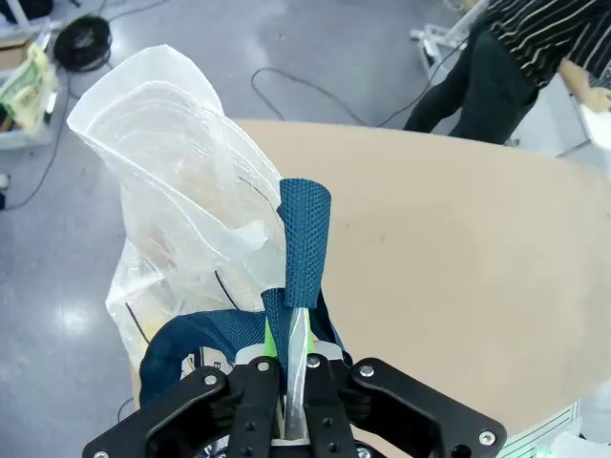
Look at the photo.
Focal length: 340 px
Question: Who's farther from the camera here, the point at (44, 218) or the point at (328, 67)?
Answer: The point at (328, 67)

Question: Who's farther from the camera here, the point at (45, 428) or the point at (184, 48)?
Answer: The point at (184, 48)

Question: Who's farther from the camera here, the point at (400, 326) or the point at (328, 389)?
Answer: The point at (400, 326)

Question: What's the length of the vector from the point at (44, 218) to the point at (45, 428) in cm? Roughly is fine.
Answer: 97 cm

